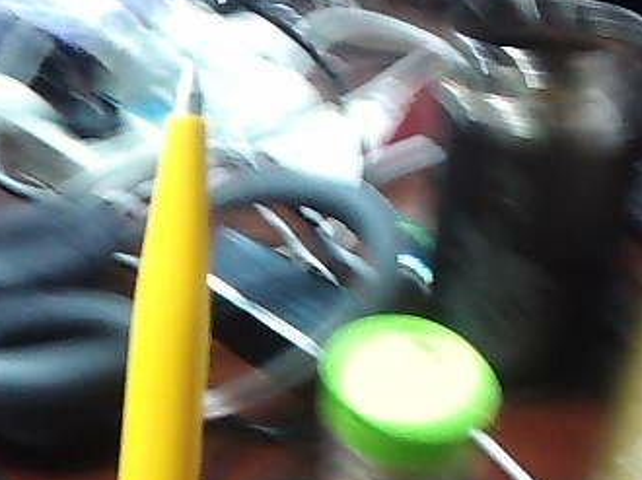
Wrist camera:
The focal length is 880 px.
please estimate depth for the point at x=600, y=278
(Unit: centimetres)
38.3 cm.
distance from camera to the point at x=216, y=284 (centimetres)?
43.5 cm.
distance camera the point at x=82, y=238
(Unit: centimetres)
42.6 cm.
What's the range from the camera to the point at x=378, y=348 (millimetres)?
306 mm.
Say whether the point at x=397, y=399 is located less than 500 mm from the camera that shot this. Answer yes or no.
Yes.
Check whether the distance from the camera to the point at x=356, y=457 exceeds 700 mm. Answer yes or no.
No.
